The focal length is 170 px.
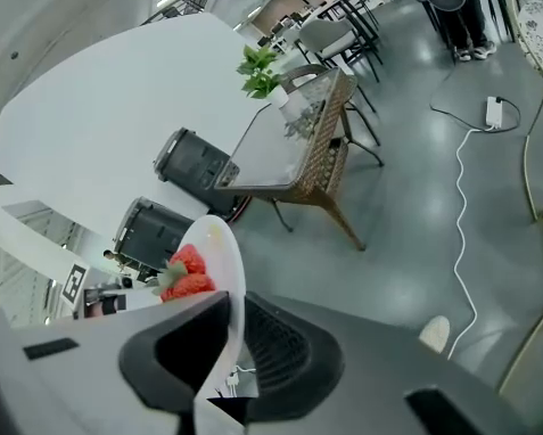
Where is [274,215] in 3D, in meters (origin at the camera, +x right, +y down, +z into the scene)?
(0.031, -0.015, 1.483)

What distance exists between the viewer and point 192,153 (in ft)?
4.829

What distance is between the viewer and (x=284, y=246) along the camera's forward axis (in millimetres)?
1267

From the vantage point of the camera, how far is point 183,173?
1.472 meters

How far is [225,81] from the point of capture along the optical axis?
1.769 meters

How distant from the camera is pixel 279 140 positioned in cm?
66.6

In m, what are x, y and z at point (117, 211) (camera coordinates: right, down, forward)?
(-1.825, -0.063, 1.555)

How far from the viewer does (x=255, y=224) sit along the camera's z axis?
1602 millimetres

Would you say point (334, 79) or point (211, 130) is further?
point (211, 130)

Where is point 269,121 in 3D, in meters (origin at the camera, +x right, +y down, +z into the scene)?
(0.002, -0.509, 0.843)

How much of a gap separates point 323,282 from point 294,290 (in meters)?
0.201

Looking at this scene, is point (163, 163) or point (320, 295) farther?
point (163, 163)

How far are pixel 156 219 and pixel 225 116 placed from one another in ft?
4.891

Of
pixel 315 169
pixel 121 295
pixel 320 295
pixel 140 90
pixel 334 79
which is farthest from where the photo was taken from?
pixel 140 90

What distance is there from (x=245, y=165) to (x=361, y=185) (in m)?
0.743

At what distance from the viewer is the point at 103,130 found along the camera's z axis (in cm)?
123.1

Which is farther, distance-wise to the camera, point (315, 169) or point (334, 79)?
point (334, 79)

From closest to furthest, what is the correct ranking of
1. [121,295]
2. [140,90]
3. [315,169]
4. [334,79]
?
[121,295] → [315,169] → [334,79] → [140,90]

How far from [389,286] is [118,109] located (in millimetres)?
2774

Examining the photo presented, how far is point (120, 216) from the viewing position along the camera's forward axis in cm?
158.6

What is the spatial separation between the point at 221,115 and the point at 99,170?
64.46 inches

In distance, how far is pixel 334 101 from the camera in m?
0.534

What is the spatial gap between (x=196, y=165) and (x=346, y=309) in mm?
1633
